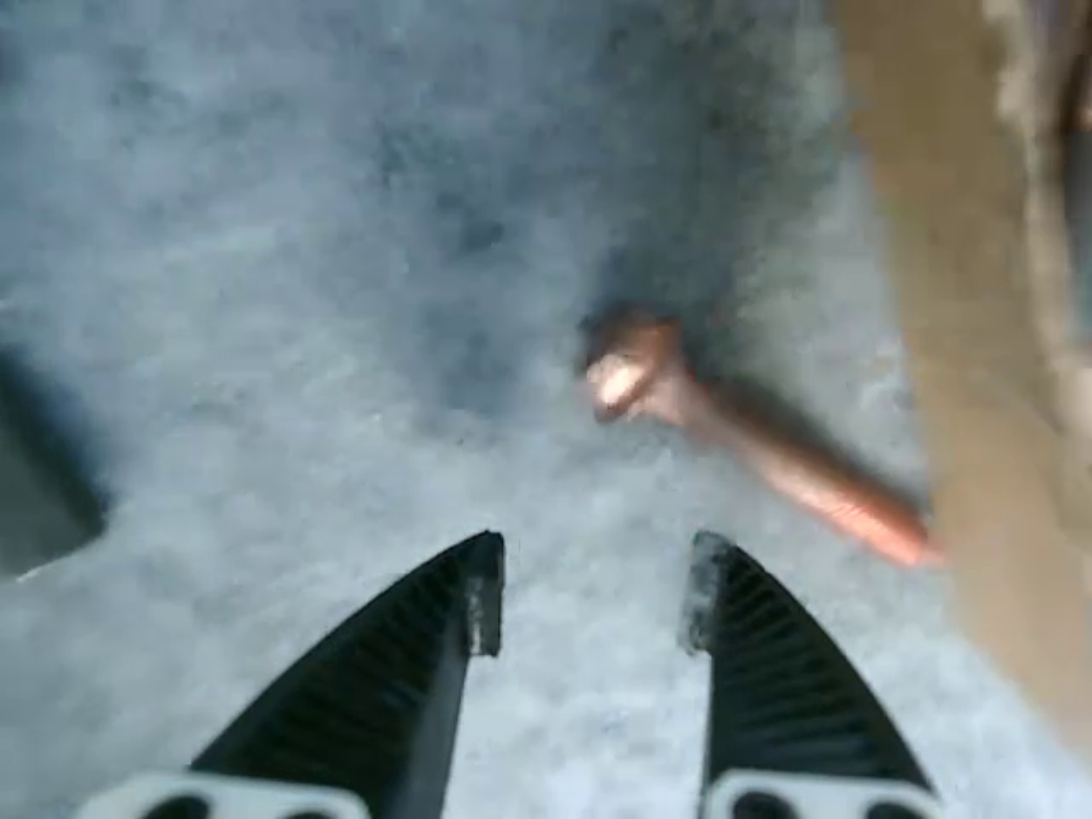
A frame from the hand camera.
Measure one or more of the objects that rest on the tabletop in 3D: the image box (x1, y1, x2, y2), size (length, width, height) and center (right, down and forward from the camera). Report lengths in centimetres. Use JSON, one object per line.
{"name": "copper bolt", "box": [585, 312, 940, 566], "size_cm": [7.7, 1.7, 1.6], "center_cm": [4.1, 0.7, 13.2]}

